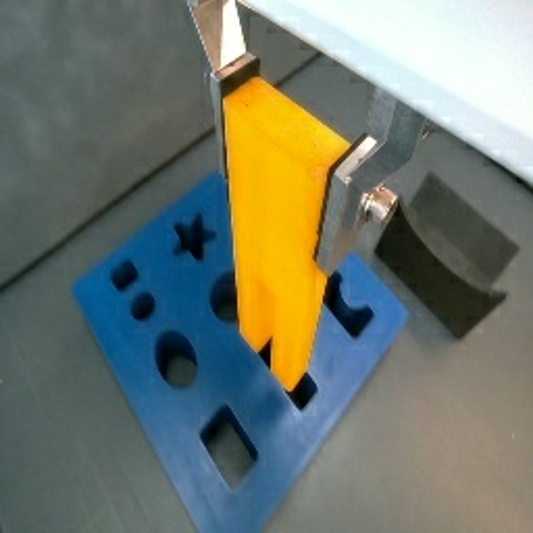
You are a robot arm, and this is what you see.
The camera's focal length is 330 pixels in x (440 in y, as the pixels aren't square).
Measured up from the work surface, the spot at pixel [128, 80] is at 7 cm.
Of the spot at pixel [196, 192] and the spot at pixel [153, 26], the spot at pixel [196, 192] is lower.
